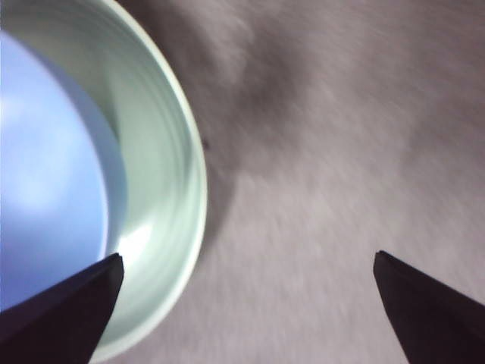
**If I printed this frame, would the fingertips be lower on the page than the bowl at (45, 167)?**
Yes.

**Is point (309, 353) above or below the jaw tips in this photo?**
In the photo, point (309, 353) is below the jaw tips.

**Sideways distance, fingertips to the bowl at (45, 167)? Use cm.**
Something like 11.1cm left.

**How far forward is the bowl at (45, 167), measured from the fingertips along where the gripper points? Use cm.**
The bowl at (45, 167) is 7.2cm ahead.

